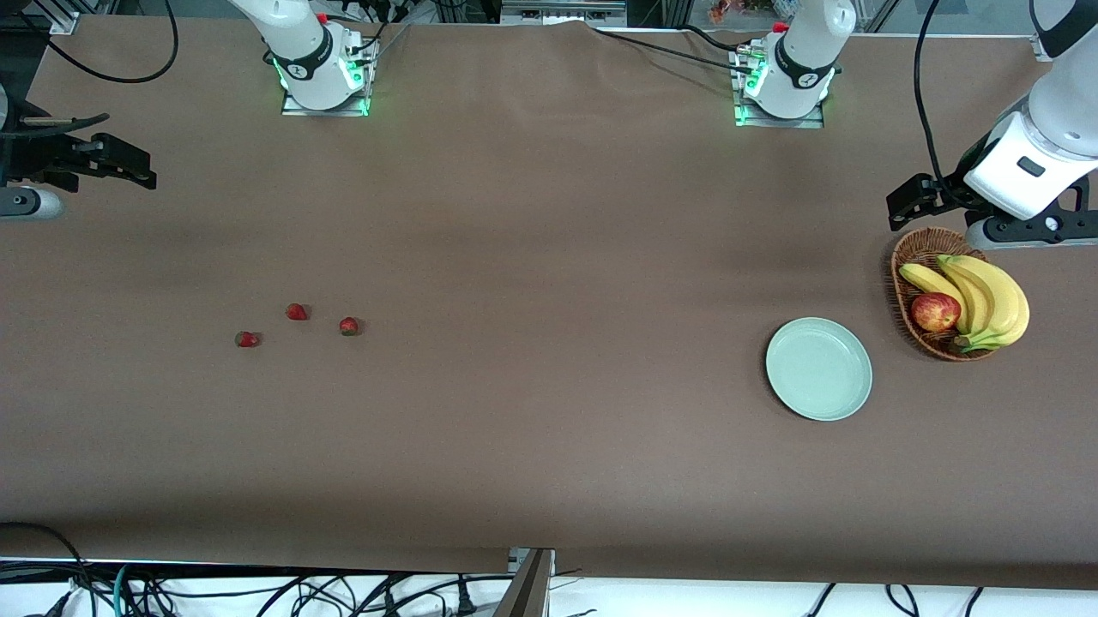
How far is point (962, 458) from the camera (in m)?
1.021
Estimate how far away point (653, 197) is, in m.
1.186
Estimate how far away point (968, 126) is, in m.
1.253
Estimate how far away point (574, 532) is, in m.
0.977
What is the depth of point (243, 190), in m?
1.196
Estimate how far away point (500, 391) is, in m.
1.058
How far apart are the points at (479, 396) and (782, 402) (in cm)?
56.6
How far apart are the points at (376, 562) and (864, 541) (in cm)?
84.7
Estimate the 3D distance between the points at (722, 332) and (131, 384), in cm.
113.4
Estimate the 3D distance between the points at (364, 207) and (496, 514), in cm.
67.7
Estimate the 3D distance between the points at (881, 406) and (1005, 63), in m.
0.916
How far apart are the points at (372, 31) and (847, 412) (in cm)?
131.9
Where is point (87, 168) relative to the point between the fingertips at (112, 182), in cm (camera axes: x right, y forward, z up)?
3.2, -7.6, -0.1
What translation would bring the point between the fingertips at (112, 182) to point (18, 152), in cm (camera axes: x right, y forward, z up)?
3.0, -15.2, -0.5
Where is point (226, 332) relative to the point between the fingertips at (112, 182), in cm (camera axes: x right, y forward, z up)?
-10.4, 41.9, -19.7
